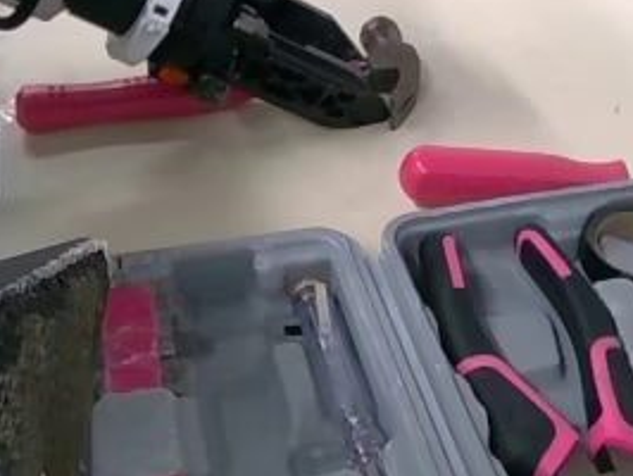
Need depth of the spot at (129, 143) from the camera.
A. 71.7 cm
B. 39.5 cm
B
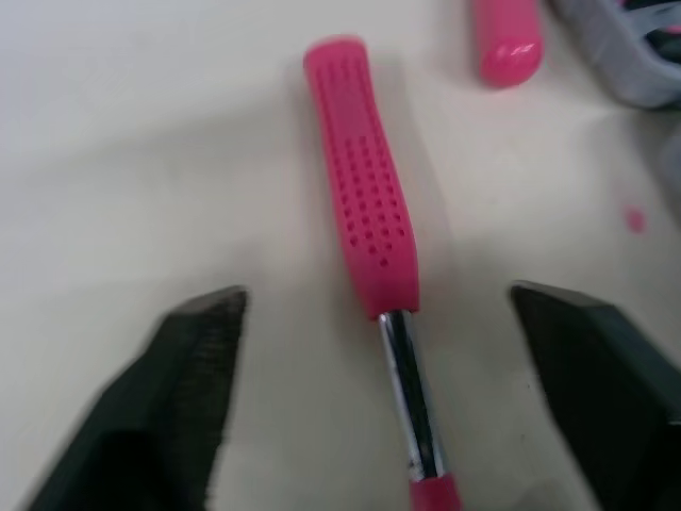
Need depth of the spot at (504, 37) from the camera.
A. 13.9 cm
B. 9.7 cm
A
